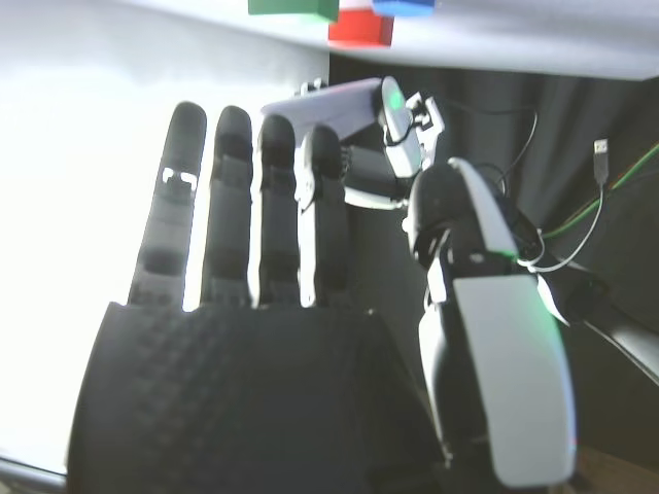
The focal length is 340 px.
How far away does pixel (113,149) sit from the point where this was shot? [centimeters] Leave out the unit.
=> 49.7
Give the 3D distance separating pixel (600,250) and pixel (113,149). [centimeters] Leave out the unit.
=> 115.9
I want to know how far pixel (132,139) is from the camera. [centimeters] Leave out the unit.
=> 50.7
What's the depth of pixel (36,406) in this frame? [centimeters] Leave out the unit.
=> 53.5
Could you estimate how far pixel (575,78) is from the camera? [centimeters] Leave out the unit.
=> 83.8
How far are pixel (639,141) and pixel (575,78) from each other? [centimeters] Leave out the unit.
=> 22.1
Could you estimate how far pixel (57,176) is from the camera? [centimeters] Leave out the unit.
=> 46.7
